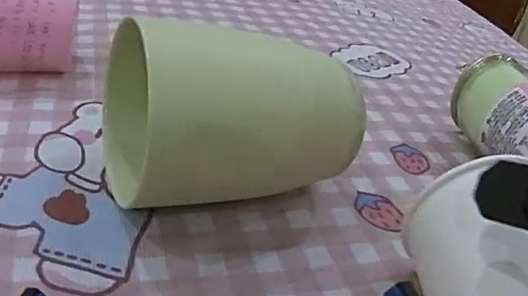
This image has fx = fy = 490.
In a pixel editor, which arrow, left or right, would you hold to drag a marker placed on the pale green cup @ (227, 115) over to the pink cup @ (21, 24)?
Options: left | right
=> left
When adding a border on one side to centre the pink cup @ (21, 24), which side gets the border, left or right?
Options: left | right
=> left
